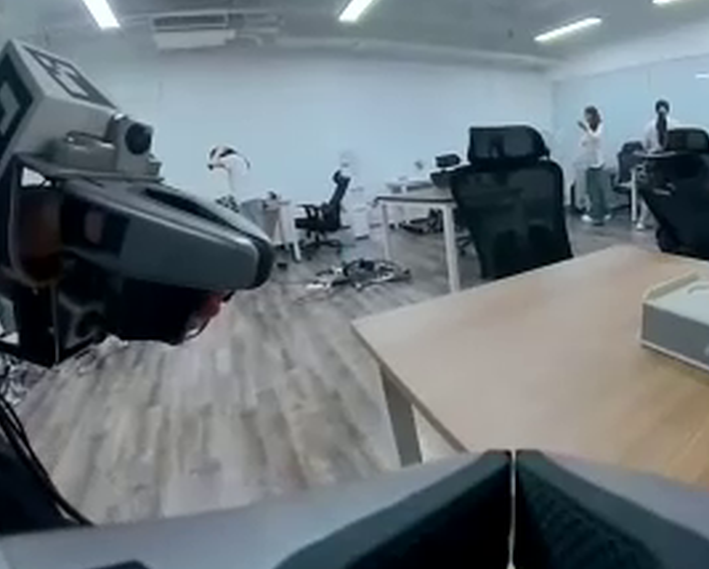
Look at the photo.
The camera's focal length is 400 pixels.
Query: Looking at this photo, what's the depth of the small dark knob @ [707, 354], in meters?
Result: 0.366 m
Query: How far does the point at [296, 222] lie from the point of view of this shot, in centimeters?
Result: 511.3 cm
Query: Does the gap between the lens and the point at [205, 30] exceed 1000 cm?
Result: no
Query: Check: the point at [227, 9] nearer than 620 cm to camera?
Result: yes
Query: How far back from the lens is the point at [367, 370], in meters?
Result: 2.192 m
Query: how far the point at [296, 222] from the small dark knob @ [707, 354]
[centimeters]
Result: 496.1 cm
